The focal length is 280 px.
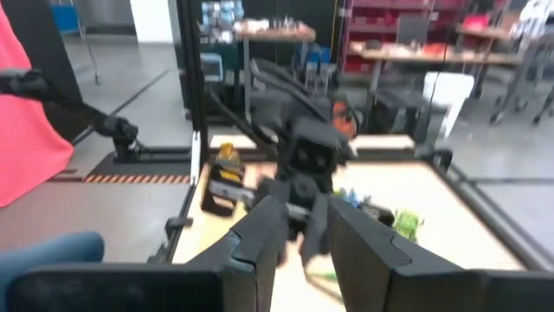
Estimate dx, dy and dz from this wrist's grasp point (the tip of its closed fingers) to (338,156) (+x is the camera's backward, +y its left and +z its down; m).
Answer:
(-0.177, -0.051, -0.020)

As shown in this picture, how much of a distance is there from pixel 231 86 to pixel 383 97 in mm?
1562

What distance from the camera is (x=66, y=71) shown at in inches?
101.67

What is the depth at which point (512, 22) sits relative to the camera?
322.3 centimetres

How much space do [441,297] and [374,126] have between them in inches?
108.34

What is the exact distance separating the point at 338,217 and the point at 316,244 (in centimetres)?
16.7

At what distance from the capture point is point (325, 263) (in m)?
0.574

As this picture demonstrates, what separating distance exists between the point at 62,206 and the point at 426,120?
2875 mm

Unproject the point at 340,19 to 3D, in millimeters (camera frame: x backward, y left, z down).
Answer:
(-3947, -883, -1955)

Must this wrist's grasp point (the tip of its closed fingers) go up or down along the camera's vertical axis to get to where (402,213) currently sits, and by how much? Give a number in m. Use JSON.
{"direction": "down", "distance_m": 0.086}

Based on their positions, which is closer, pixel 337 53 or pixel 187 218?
pixel 187 218

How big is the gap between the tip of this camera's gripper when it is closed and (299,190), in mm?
166

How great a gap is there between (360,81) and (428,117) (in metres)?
2.070

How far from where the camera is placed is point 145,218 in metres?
1.844

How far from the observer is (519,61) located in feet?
10.150

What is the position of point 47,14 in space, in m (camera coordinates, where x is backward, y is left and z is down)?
(-2.359, 1.966, -1.218)

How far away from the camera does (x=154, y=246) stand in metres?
1.644

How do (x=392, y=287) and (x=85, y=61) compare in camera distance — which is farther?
(x=85, y=61)

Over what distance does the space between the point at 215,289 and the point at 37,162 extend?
9.321 feet

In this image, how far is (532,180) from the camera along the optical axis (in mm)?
2314

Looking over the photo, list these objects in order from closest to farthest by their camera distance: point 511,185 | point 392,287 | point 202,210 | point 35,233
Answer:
1. point 392,287
2. point 202,210
3. point 35,233
4. point 511,185

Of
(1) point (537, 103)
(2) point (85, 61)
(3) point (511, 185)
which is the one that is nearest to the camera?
(3) point (511, 185)

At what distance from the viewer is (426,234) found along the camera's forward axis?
0.649 m

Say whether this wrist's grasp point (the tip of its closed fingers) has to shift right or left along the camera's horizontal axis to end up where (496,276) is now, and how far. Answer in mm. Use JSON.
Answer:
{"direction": "right", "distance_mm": 17}

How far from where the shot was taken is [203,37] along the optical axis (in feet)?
8.667

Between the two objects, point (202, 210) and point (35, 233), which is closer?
point (202, 210)

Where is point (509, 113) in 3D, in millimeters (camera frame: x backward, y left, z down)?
(-3630, -3030, -583)
